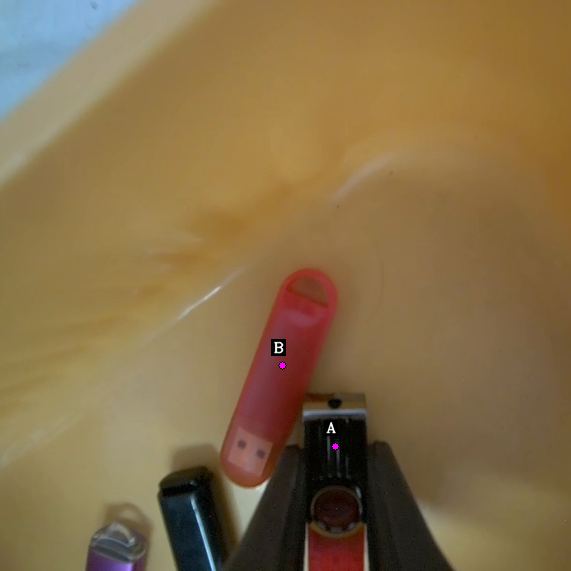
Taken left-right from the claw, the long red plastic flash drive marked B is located 1.5 cm left.
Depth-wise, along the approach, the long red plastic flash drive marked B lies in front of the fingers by 0.9 cm.
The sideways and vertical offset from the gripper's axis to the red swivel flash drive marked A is 0.0 cm left and 1.4 cm up.
